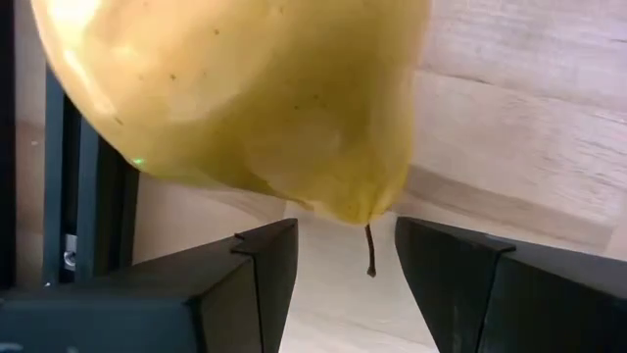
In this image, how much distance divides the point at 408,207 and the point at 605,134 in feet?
0.219

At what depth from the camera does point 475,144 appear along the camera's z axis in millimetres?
108

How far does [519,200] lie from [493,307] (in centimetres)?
5.5

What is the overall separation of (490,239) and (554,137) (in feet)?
0.161

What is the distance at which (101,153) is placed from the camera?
0.122 metres

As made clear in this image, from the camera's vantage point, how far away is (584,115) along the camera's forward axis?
0.102 m

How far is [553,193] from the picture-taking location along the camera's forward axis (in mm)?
108

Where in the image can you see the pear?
(245, 88)

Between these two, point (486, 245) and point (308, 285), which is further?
point (308, 285)

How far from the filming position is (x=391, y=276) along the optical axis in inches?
4.95

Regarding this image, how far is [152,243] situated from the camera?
14.0 cm

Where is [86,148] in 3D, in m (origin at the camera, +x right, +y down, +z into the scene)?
(-0.088, -0.012, 0.120)

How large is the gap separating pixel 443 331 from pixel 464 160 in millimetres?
56

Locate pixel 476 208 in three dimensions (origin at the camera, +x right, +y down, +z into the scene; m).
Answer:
(0.057, 0.010, 0.112)

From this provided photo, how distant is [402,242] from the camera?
11.6 centimetres

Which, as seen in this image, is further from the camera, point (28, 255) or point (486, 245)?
point (28, 255)

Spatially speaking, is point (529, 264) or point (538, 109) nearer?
point (529, 264)

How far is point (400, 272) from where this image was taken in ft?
0.407
